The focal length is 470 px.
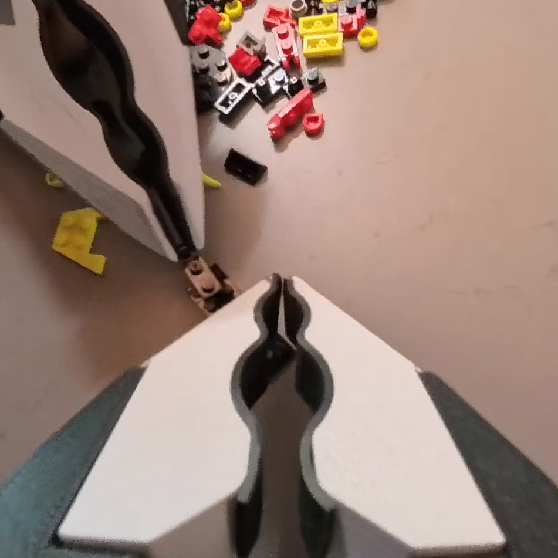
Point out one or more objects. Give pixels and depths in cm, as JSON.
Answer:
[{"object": "beige table", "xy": [544, 246], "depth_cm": 16.6}, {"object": "small black brick", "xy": [246, 166], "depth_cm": 19.6}, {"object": "yellow wedge plate", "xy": [78, 240], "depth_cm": 19.9}]

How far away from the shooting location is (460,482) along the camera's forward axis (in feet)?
0.227

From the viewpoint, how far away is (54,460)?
73mm

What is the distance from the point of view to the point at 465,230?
0.569 ft

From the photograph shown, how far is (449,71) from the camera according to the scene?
19.5 centimetres

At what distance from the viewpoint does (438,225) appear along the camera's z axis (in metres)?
0.176

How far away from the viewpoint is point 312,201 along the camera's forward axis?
18.9cm

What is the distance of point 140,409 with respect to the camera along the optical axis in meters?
0.083

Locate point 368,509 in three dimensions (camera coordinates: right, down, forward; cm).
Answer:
(1.3, 3.4, 6.5)

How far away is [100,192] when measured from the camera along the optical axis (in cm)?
15.3
